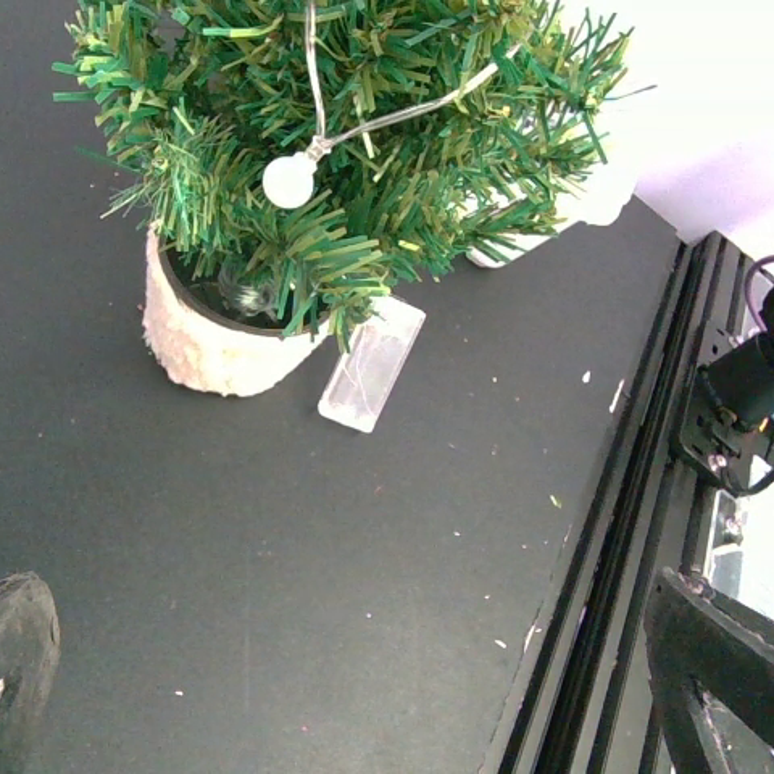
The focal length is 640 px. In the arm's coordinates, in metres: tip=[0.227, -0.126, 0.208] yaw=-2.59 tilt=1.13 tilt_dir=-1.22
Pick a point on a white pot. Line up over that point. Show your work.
White pot: at (210, 353)
Spot straight below the gripper: (150, 762)
Gap right in the picture ≈ -0.011 m (measured parallel to the ground, though from here the point appears right of the landing spot)
Gap up in the picture ≈ 0.165 m
Picture right, in the arm's axes = (cos(yaw), sin(yaw)) = (cos(-2.59), sin(-2.59)) = (-0.852, -0.524)
Picture up, in the arm's axes = (-sin(yaw), cos(yaw)) = (0.524, -0.852)
Move = gap right × picture right + gap up × picture up = -0.011 × (-0.852, -0.524) + 0.165 × (0.524, -0.852) = (0.096, -0.135) m
Target = tip + move = (0.227, -0.126) + (0.096, -0.135) = (0.323, -0.261) m
Length of the move = √(0.096² + (-0.135)²) = 0.166 m
Lined up already (within 0.02 m)? 0.166 ≥ 0.02, so no
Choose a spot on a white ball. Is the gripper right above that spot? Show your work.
White ball: at (289, 173)
Spot straight below the gripper: (150, 762)
Gap right in the picture ≈ -0.013 m (measured parallel to the ground, though from here the point appears right of the landing spot)
Gap up in the picture ≈ 0.134 m
Picture right, in the arm's axes = (cos(yaw), sin(yaw)) = (cos(-2.59), sin(-2.59)) = (-0.852, -0.524)
Picture up, in the arm's axes = (-sin(yaw), cos(yaw)) = (0.524, -0.852)
Move = gap right × picture right + gap up × picture up = -0.013 × (-0.852, -0.524) + 0.134 × (0.524, -0.852) = (0.081, -0.107) m
Target = tip + move = (0.227, -0.126) + (0.081, -0.107) = (0.308, -0.233) m
Length of the move = √(0.081² + (-0.107)²) = 0.134 m
Lined up (within 0.02 m)? 0.134 ≥ 0.02, so no
